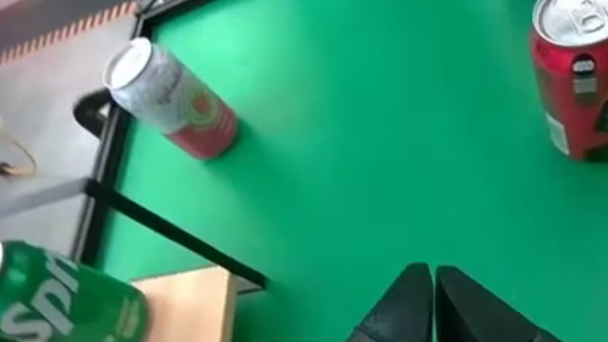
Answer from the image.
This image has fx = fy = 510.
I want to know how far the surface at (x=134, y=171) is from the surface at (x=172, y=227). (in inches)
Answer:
about 10.7 in
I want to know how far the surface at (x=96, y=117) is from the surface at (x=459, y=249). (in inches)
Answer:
about 20.2 in
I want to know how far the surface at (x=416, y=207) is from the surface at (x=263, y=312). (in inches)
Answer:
about 6.0 in
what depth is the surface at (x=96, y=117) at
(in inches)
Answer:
about 27.3 in
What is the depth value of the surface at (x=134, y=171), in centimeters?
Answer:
about 61.3 cm
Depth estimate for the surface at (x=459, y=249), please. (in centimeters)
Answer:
about 36.0 cm
